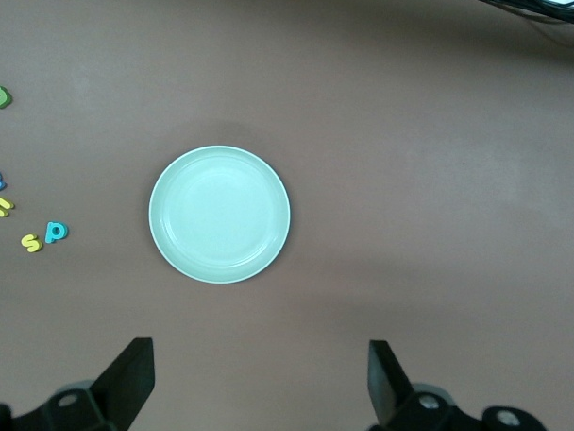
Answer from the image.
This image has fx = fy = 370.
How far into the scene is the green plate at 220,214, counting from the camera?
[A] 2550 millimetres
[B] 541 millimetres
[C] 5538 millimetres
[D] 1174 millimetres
B

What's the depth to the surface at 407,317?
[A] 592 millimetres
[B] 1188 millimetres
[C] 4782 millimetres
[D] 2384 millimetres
A

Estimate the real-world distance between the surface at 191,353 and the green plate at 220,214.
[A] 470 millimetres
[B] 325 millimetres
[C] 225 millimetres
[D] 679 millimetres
C

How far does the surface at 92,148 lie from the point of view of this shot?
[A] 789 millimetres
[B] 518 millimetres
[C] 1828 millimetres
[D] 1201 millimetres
B

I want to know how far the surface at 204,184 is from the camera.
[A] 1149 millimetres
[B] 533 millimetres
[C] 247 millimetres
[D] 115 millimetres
B

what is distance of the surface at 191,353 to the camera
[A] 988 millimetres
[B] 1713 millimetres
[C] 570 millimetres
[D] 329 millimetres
C

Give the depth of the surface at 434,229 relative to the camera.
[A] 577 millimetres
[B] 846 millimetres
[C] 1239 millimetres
A

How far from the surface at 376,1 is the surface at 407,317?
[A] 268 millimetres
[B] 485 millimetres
B

